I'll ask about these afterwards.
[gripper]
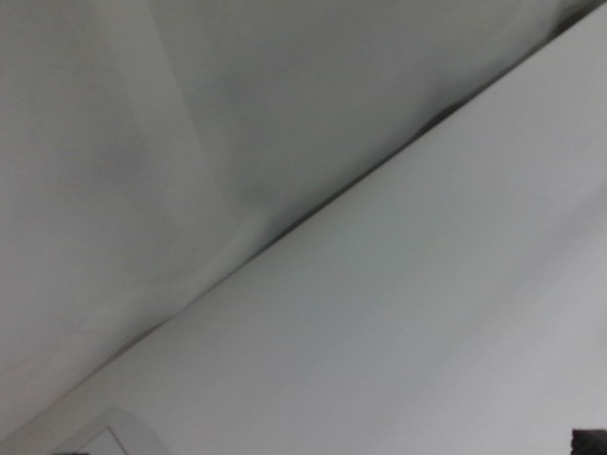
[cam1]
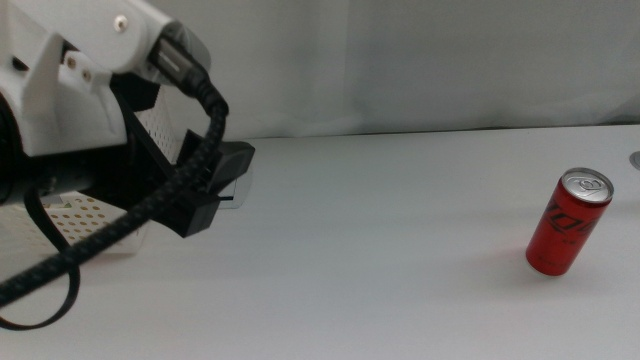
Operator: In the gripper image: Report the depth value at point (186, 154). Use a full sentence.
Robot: The depth of point (186, 154) is 483 millimetres.
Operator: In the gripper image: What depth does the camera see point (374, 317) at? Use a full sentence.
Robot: Point (374, 317) has a depth from the camera of 493 millimetres.
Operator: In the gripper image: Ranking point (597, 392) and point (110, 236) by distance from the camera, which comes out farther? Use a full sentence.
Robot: Depth comparison of point (597, 392) and point (110, 236): the farther is point (110, 236).
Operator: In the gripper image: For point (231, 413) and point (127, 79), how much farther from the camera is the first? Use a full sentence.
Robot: Taking point (127, 79) as the reference, point (231, 413) is farther away by 63 millimetres.
